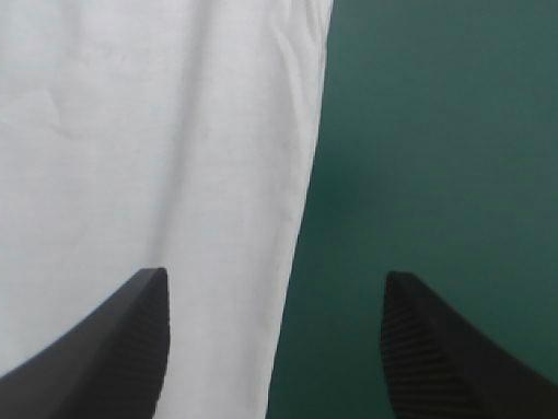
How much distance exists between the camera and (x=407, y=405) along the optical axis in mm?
107

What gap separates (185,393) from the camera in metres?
0.23

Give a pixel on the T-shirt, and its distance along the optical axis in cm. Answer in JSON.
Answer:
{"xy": [85, 94], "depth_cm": 21.2}

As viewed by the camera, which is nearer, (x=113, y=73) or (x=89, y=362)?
(x=89, y=362)

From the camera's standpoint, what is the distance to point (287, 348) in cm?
23.4

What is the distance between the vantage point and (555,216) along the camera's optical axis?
0.22m

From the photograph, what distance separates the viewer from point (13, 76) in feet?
0.69

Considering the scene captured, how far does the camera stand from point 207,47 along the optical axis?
0.21m

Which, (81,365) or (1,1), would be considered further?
(1,1)

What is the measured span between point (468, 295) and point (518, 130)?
2.77 inches

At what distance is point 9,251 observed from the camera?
0.22 meters

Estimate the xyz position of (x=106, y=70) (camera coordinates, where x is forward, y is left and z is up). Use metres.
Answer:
(0.210, 0.068, 0.055)

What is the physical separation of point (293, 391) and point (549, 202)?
0.430ft

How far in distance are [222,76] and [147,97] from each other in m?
0.03

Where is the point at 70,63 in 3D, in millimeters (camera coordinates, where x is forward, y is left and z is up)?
(209, 82, 57)

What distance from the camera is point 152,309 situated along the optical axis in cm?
10.6

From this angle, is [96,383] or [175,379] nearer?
[96,383]

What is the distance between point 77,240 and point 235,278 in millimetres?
67
